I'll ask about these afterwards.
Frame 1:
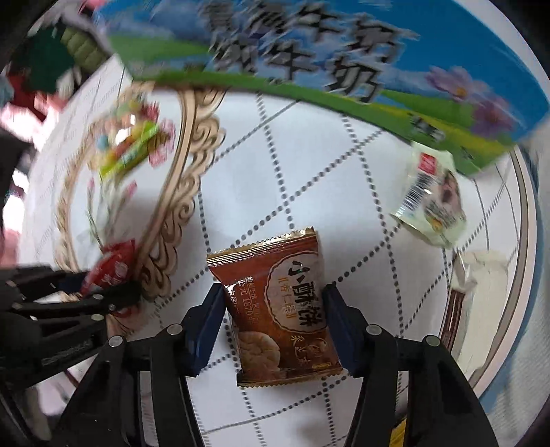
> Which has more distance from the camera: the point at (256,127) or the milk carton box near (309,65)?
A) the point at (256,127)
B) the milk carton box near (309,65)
A
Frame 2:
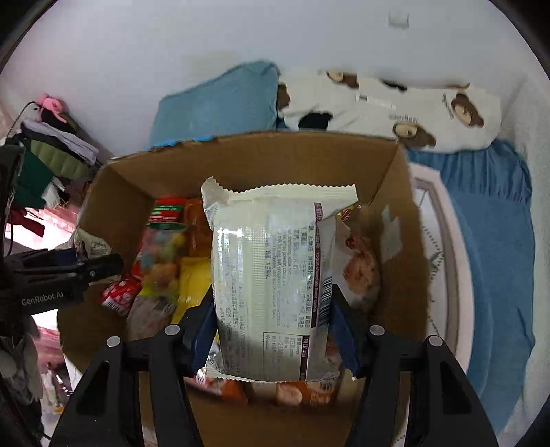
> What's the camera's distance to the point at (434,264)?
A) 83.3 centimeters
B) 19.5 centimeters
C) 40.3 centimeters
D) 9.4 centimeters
B
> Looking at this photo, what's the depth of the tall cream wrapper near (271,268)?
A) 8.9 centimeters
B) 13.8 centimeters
A
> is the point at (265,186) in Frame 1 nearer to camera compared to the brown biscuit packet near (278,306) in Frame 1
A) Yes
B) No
B
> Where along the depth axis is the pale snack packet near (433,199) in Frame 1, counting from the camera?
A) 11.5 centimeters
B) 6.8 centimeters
A
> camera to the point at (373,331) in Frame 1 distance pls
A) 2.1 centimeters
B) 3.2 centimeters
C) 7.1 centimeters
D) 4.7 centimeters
C
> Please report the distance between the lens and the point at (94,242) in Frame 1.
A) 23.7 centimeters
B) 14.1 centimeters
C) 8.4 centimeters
B
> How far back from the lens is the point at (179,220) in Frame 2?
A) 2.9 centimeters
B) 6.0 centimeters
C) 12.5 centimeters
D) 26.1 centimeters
D
